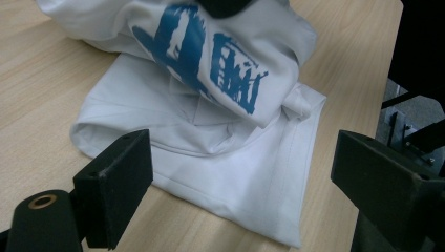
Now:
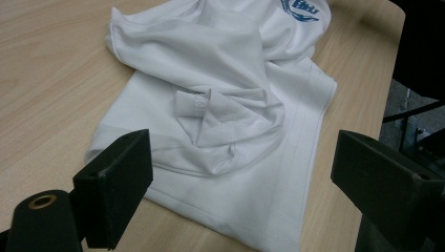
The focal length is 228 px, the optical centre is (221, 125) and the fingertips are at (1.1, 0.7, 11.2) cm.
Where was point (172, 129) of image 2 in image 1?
[166, 106]
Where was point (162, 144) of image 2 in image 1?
[155, 120]
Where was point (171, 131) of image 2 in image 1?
[165, 108]
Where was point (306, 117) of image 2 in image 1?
[304, 105]
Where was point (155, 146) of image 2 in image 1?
[148, 122]
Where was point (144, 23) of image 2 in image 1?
out of view
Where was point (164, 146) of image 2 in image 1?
[157, 123]
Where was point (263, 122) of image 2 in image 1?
[261, 105]
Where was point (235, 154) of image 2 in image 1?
[233, 134]
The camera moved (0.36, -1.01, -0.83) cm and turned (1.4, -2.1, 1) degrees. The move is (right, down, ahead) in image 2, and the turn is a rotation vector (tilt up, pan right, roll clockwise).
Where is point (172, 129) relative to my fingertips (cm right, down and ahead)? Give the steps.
Same point in image 1: (166, 106)
Lens distortion: small
Without the rotation = (166, 106) rotated by (-1.4, 2.1, -1) degrees = (175, 113)
Parallax in y = 113 − 129 = -16 px
Pixels from centre = 113 − 125 = -12 px
Depth = (focal length × move down − pixels from centre × move ahead) ÷ parallax = (228 × (-1.01) − (-12) × (-0.83)) ÷ (-16) = (-230.28 − 9.96) ÷ (-16) = -240.24 ÷ (-16) = 15.0 cm
Right of the camera = (x − centre x) × depth ÷ focal length = (172 − 221) × 15.0 ÷ 228 = -3.2 cm
Down from the camera = (y − centre y) × depth ÷ focal length = (129 − 125) × 15.0 ÷ 228 = 0.3 cm
Offset = (right, down, depth) − fingertips = (-3.2, 0.3, 15.0) − (1.1, 0.7, 11.2) = (-4.3, -0.4, 3.8) cm
Would closing now pinch that exact spot? no
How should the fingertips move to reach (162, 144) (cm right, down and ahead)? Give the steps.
Same point in image 1: (155, 120)
Lens distortion: small
Without the rotation = (155, 120) rotated by (-1.4, 2.1, -1) degrees = (164, 127)
Parallax in y = 127 − 144 = -17 px
Pixels from centre = 127 − 125 = 2 px
Depth = (focal length × move down − pixels from centre × move ahead) ÷ parallax = (228 × (-1.01) − 2 × (-0.83)) ÷ (-17) = (-230.28 − (-1.66)) ÷ (-17) = -228.62 ÷ (-17) = 13.4 cm
Right of the camera = (x − centre x) × depth ÷ focal length = (162 − 221) × 13.4 ÷ 228 = -3.5 cm
Down from the camera = (y − centre y) × depth ÷ focal length = (144 − 125) × 13.4 ÷ 228 = 1.1 cm
Offset = (right, down, depth) − fingertips = (-3.5, 1.1, 13.4) − (1.1, 0.7, 11.2) = (-4.6, 0.4, 2.2) cm
Would closing now pinch that exact spot? no
